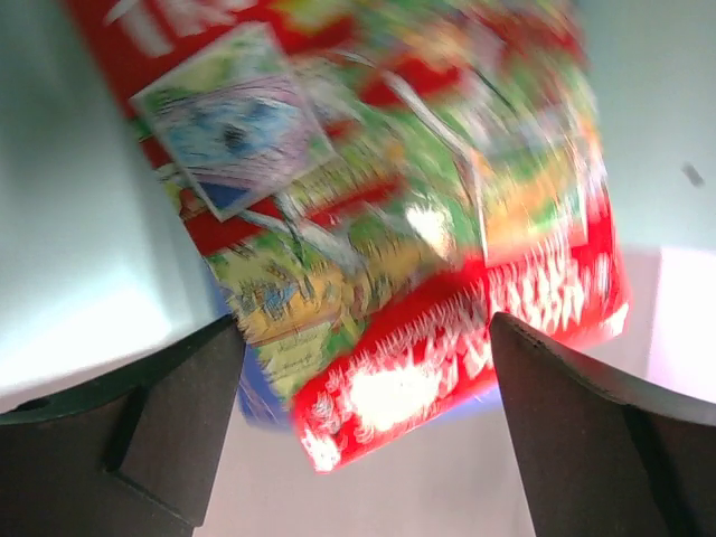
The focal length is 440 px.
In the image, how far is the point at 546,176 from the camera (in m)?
0.152

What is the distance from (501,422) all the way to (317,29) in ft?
1.236

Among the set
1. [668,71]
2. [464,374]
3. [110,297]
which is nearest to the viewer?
[464,374]

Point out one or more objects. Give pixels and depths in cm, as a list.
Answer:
- red-and-green book (425, 257): 14.3 cm

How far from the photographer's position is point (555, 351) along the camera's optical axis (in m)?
0.105

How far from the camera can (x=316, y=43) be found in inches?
5.15

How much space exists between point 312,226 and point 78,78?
112 millimetres

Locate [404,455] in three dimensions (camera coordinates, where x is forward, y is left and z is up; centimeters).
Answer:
(33.4, -3.1, -14.3)

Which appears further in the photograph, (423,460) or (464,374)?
(423,460)

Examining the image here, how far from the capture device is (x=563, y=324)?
15.8 centimetres

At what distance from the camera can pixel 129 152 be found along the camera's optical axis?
0.174 m

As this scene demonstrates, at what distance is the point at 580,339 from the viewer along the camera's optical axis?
0.527 ft

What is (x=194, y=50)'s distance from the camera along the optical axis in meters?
0.124

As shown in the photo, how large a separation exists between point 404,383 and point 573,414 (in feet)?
0.206

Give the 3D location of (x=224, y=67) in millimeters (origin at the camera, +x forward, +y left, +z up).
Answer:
(126, 40, 58)

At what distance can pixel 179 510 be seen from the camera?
0.326 feet

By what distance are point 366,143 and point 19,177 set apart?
12.6 centimetres

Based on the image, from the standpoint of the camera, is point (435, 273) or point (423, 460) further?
point (423, 460)
